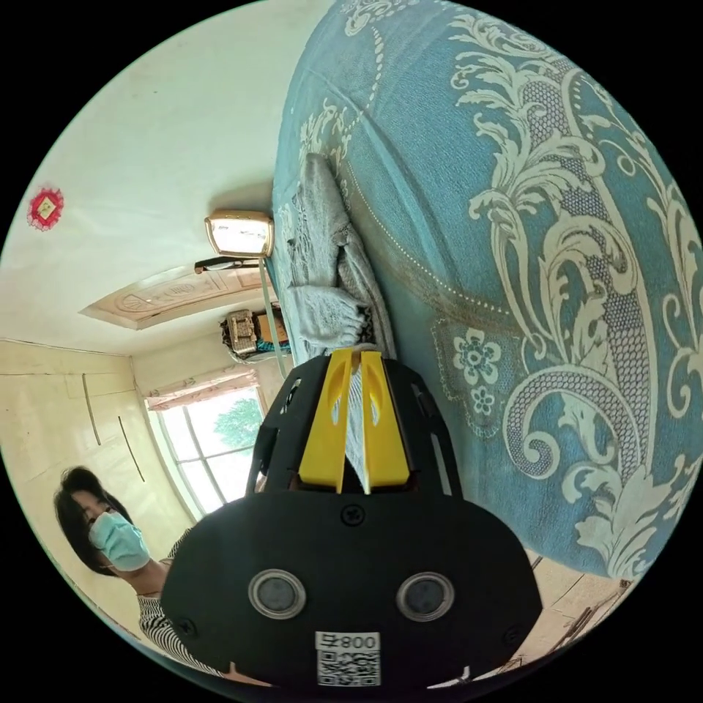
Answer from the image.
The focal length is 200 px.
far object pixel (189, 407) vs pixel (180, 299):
pixel (189, 407)
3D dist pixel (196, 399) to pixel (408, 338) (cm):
360.2
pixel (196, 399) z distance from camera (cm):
262.1
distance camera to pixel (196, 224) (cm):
73.4
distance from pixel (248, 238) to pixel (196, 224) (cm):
30.8
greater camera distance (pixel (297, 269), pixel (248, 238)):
pixel (248, 238)
